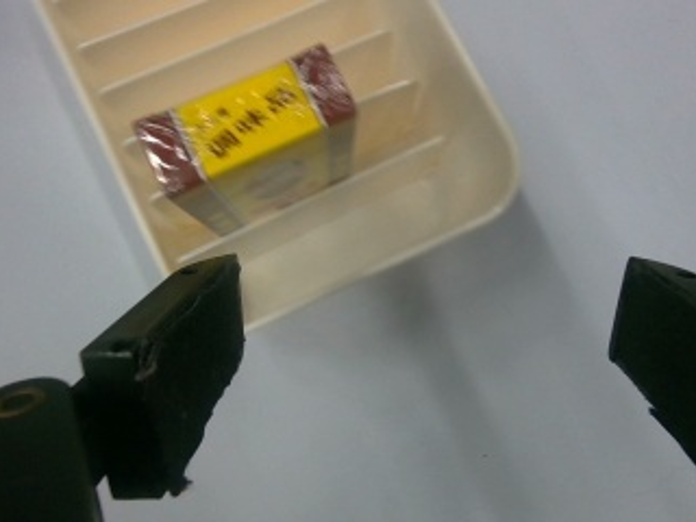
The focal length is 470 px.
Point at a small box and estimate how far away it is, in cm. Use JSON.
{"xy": [246, 148], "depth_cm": 13.0}
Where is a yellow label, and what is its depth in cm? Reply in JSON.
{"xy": [253, 116], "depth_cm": 13.1}
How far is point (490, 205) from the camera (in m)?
0.174
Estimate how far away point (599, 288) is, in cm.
26.3
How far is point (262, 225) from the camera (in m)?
0.212
